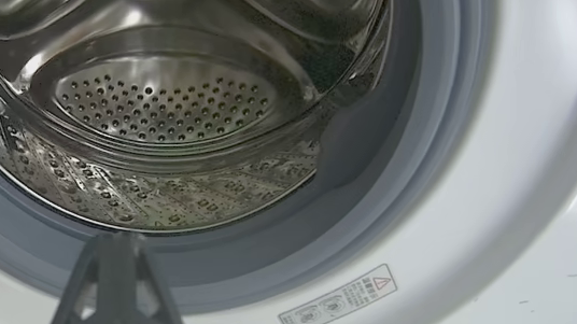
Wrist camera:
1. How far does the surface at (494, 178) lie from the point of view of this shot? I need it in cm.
36.1 cm.
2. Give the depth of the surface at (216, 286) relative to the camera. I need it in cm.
37.6 cm.
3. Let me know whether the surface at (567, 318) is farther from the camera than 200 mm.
Yes.
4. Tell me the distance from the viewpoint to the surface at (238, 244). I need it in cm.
41.0 cm.
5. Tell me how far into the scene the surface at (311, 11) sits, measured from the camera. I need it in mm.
675 mm.
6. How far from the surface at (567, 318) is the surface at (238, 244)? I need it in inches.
8.7 in.
